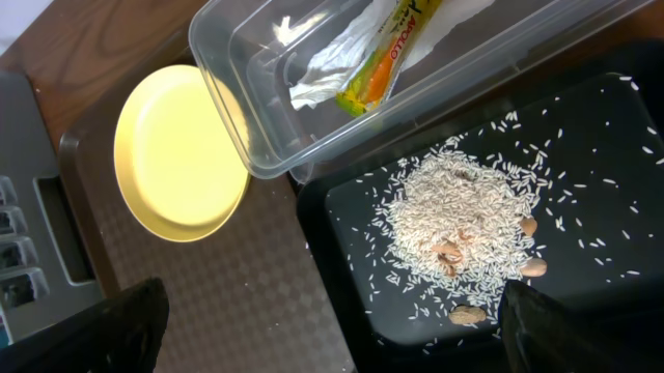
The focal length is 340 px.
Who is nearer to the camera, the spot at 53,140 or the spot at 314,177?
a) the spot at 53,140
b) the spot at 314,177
b
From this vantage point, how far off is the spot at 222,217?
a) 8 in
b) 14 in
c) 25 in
b
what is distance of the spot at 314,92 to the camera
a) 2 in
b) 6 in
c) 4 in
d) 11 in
d
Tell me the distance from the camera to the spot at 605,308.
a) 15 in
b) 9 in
b
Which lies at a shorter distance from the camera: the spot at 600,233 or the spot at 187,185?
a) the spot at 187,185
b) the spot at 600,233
b
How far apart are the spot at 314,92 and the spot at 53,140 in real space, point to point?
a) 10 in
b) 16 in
b
